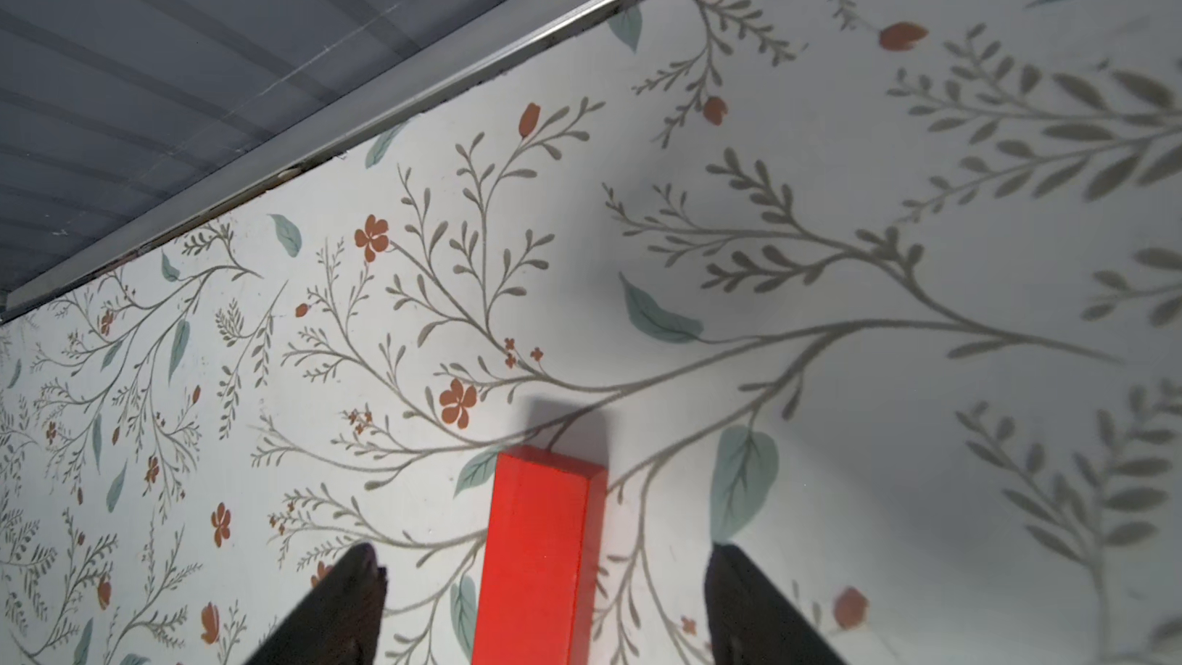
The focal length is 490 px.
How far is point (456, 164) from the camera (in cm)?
18.1
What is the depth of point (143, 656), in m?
0.244
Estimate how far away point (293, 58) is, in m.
0.231
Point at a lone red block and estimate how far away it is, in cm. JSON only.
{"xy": [537, 581], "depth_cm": 12.9}
